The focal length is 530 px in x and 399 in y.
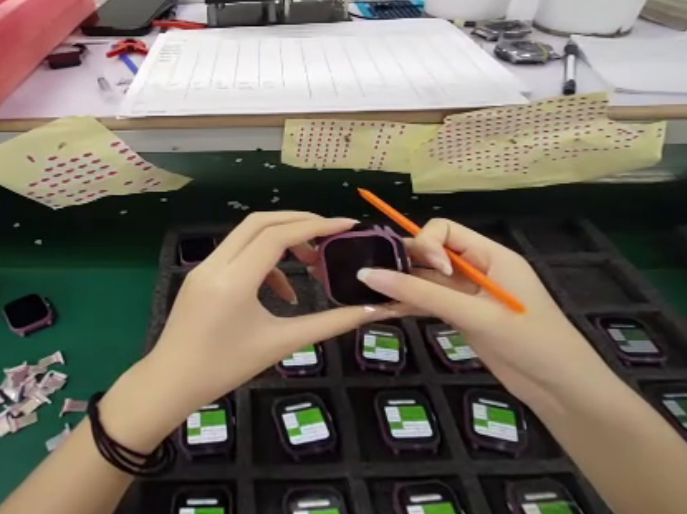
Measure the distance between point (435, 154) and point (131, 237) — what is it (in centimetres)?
37.1

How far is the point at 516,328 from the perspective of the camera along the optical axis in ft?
0.908

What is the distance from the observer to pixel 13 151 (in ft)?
1.252

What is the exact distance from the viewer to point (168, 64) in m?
0.411

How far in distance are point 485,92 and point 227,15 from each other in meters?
0.377

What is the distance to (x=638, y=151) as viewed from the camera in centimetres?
44.2

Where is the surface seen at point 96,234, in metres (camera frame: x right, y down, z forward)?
(-0.292, -0.029, 0.604)

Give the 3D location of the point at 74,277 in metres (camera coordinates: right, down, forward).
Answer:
(-0.279, 0.034, 0.541)

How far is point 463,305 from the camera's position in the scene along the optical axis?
0.273 meters

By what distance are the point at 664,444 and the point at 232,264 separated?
21.2 centimetres

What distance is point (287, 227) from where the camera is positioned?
268 millimetres

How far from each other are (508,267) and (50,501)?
0.266 metres

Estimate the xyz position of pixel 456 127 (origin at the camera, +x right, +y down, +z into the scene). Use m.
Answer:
(0.086, -0.128, 0.402)

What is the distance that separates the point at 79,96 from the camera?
1.227 feet

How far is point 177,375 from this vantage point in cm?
26.6

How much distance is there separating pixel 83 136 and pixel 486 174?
334 millimetres

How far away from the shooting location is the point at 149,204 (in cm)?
65.2

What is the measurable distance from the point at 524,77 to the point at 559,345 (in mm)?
277
